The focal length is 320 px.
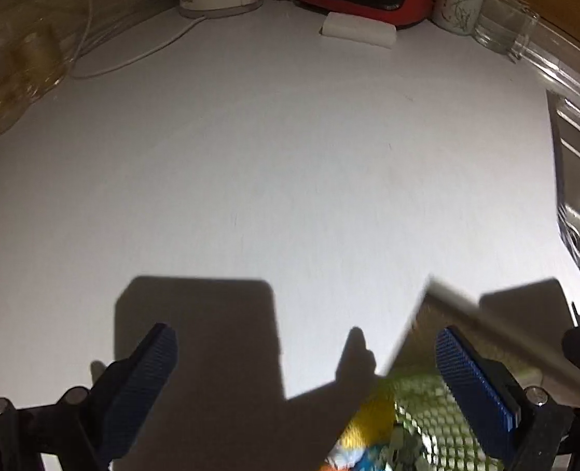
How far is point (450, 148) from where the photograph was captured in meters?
0.26

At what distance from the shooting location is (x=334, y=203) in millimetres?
219

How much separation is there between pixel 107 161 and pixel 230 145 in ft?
0.37

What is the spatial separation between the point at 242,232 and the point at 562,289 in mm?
255

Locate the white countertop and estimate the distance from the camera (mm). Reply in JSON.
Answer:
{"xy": [286, 176], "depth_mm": 231}

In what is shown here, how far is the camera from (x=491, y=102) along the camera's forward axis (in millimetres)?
309

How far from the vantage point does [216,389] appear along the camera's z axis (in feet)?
0.51

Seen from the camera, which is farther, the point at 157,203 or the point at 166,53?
the point at 166,53

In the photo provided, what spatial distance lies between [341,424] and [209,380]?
0.07 metres

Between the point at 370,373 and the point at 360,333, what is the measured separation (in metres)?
0.02

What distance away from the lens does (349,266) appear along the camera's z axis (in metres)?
0.19

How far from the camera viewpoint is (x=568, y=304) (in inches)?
6.98

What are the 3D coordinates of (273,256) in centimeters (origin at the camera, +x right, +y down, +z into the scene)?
(-1.0, 1.3, 19.7)

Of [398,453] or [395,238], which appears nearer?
[398,453]

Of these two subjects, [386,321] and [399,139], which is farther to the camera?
[399,139]

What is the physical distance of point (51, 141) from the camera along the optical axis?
260mm

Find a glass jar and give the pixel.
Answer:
[501,20]

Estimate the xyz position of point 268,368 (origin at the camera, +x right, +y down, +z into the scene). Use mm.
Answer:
(-12, 72, 162)

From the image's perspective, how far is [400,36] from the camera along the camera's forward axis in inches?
15.24

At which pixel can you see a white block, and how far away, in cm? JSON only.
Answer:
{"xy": [358, 31], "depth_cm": 35.3}
